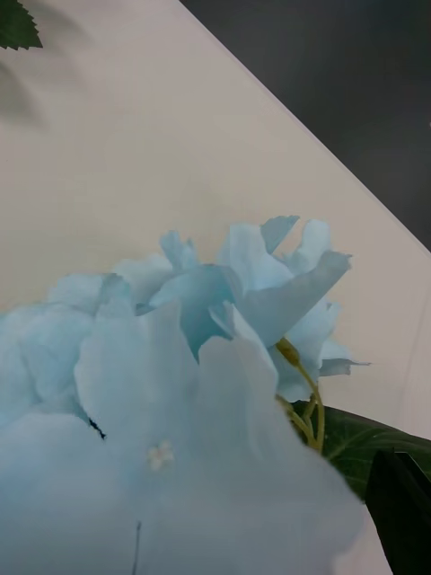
please estimate depth for pixel x=62, y=170
I need it in inches.

6.5

Tell me the distance from the camera to pixel x=137, y=84. I need it in inches.

7.8

quick q: pixel x=30, y=108 under 13 inches from the cam? True or false?

true

